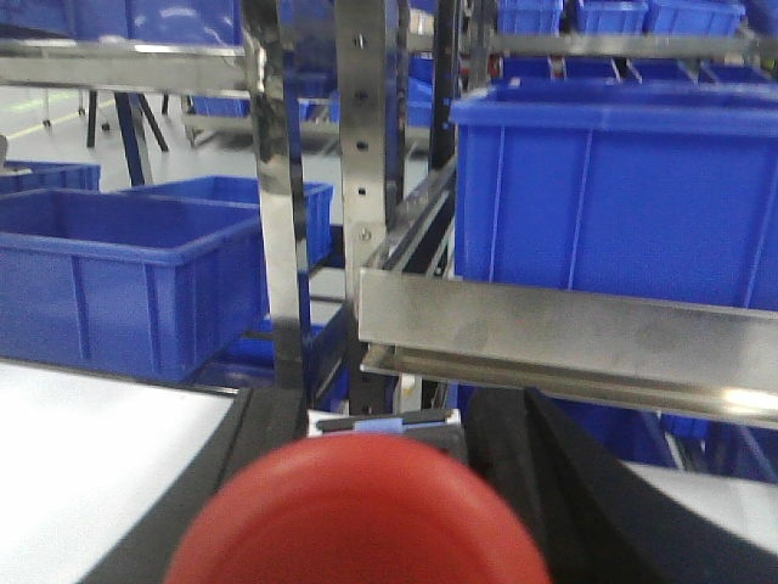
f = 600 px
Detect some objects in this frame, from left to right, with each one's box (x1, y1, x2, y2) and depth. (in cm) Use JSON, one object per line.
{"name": "blue plastic bin", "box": [0, 191, 266, 381], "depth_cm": 71.2}
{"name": "blue plastic bin", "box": [0, 161, 101, 195], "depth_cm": 132.3}
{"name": "metal shelf rack", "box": [0, 0, 778, 426], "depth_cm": 54.5}
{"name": "blue plastic bin", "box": [124, 175, 334, 265], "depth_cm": 143.3}
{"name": "blue plastic bin", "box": [451, 84, 778, 310], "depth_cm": 47.1}

